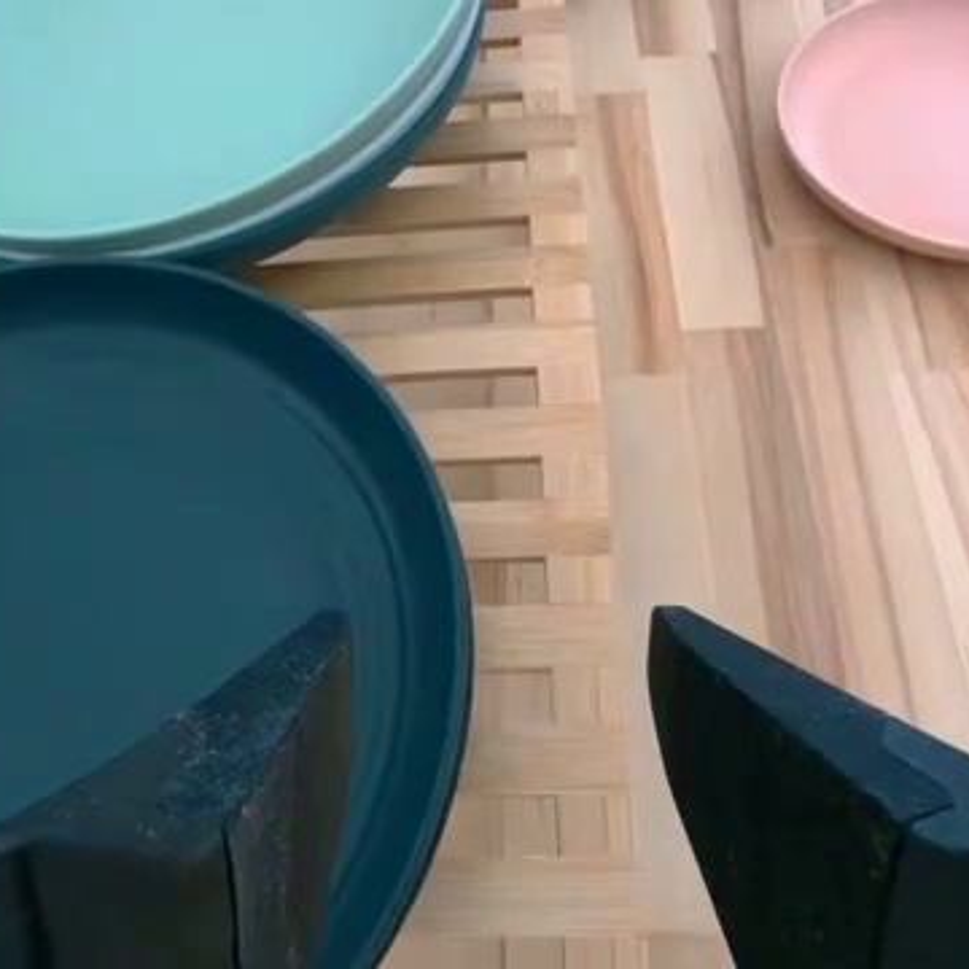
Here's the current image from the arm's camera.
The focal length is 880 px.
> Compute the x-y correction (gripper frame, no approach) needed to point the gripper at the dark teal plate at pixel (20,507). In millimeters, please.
left: 108 mm, then down: 21 mm
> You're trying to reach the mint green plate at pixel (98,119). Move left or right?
left
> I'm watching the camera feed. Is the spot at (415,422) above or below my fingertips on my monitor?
above
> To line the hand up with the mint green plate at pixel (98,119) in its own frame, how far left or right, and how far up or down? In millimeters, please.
left: 105 mm, then up: 67 mm
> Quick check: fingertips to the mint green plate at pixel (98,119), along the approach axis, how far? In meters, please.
0.17 m
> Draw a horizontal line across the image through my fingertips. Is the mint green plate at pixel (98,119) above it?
yes
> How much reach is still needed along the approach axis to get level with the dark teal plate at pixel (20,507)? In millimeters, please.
96 mm
